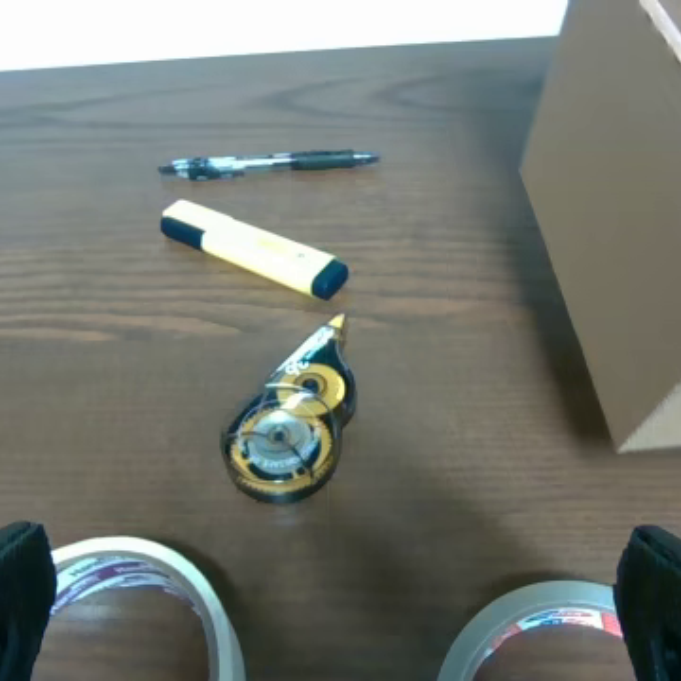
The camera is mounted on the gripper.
Check whether the end effector's approach axis comes within 0.6 inches of the yellow highlighter @ (x=297, y=265). -> no
From the wrist camera view, how far is the white tape roll @ (x=108, y=560) from the fingertips (inches)? -> 5.6 inches.
If we only count the gripper's forward direction, how far is the yellow highlighter @ (x=297, y=265) from the fingertips (inches)? -> 9.1 inches more.
